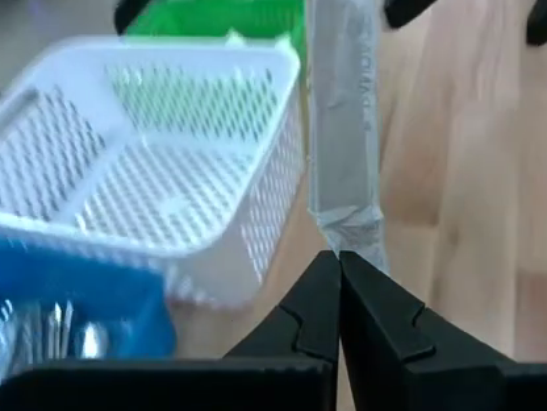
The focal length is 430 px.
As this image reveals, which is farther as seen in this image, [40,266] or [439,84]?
[439,84]

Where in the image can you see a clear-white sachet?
(343, 108)

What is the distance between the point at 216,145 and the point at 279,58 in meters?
0.103

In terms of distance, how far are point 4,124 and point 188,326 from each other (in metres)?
0.180

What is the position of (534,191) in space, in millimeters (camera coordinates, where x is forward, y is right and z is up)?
(257, 164, 9)

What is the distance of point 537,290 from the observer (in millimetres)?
222

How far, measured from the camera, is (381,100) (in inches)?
13.24

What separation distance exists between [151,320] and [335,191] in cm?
14.4

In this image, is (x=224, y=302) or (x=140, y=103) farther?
(x=140, y=103)

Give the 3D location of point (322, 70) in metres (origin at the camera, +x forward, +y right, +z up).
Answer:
(0.095, 0.011, 0.030)

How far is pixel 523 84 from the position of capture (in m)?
0.313

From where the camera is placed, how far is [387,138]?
1.020 feet

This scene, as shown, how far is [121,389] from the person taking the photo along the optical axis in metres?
0.035

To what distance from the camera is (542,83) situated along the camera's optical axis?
12.18 inches

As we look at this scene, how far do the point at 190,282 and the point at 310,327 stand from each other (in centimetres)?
16.1

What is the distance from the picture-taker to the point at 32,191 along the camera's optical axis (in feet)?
1.013

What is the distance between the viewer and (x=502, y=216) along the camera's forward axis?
25.2 centimetres

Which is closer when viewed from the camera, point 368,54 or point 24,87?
point 368,54
